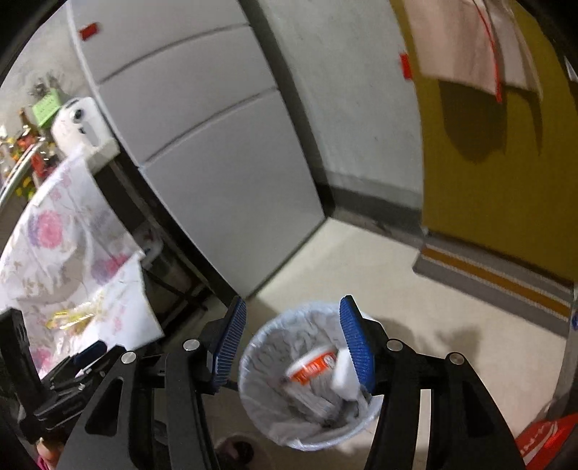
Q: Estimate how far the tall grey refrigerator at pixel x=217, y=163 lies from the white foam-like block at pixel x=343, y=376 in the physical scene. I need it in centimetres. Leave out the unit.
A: 61.3
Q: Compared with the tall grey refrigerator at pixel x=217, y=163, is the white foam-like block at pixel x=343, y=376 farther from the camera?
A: No.
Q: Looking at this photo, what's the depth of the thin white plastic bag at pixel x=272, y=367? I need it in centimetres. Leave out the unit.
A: 41.2
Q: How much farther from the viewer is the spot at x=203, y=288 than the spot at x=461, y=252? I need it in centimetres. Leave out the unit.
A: 26.5
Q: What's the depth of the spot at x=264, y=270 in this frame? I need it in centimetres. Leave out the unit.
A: 84.3
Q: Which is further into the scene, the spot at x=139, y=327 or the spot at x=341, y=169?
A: spot at x=341, y=169
